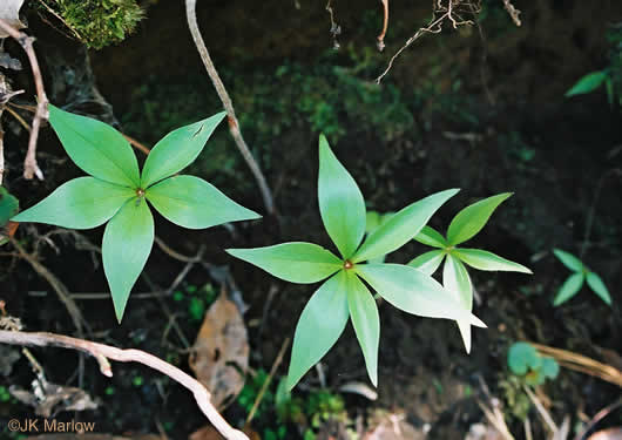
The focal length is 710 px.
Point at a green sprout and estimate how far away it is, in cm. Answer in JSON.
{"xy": [355, 271], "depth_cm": 31.3}
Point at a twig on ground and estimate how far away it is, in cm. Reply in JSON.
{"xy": [55, 286], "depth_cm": 39.1}
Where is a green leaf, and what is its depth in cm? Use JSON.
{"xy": [414, 292], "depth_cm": 30.3}
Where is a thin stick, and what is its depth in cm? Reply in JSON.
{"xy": [268, 380], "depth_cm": 42.7}
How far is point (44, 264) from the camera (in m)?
0.403
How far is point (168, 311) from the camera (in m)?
0.424
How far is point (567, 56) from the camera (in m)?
0.495
